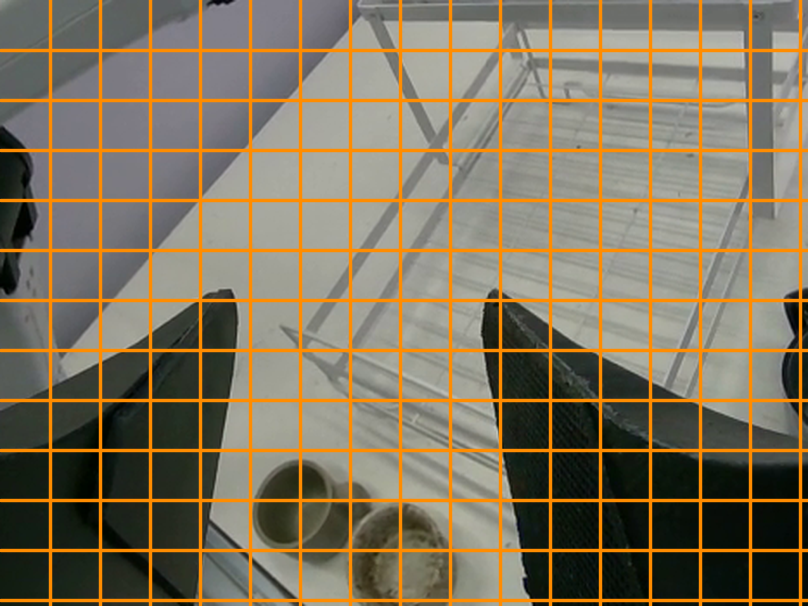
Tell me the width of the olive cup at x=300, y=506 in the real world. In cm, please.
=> 7.5 cm
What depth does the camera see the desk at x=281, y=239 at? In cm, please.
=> 79.2 cm
